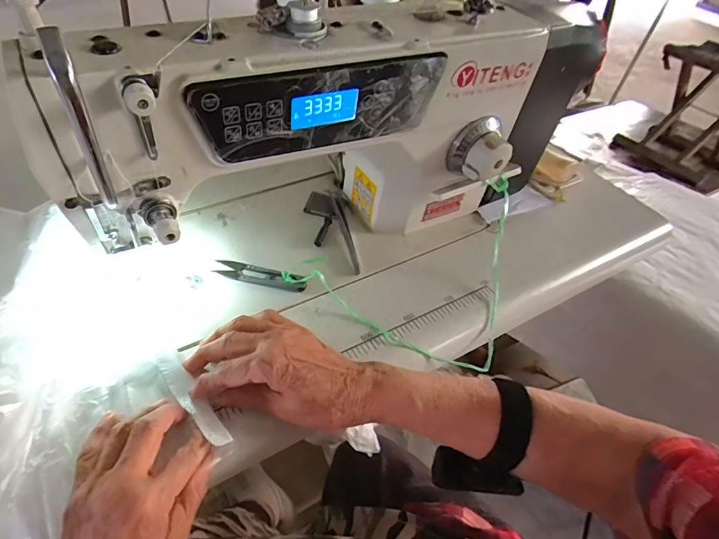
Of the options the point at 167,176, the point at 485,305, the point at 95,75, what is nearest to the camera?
the point at 95,75

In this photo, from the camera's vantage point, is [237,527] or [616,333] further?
[616,333]

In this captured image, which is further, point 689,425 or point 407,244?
point 689,425

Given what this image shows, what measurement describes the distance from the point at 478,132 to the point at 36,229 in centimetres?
41.5

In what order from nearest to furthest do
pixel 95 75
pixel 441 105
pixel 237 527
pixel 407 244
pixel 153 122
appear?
pixel 95 75
pixel 153 122
pixel 441 105
pixel 407 244
pixel 237 527

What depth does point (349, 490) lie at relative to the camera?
54.1 cm

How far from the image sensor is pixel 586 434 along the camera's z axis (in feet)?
0.988

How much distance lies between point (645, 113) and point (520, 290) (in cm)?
72.1

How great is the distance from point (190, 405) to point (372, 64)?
29.6 centimetres

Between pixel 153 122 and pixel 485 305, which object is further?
pixel 485 305

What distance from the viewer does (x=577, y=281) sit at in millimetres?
567

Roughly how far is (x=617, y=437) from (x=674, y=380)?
0.467m

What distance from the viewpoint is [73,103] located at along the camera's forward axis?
20.9 cm

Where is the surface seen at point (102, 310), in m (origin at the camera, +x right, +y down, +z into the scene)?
(-0.233, 0.037, 0.362)

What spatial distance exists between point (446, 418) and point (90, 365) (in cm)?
29.0

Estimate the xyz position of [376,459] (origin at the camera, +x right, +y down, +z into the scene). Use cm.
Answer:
(1.9, 24.3, 54.4)

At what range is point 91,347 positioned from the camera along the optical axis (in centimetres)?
34.3

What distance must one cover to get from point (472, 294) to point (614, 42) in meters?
1.457

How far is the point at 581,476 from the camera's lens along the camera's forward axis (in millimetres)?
305

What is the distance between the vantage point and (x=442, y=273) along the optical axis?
18.19 inches

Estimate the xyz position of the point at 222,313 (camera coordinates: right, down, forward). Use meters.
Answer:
(-0.136, 0.043, 0.404)

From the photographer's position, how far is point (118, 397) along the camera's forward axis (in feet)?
1.040

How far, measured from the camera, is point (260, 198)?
50.1cm
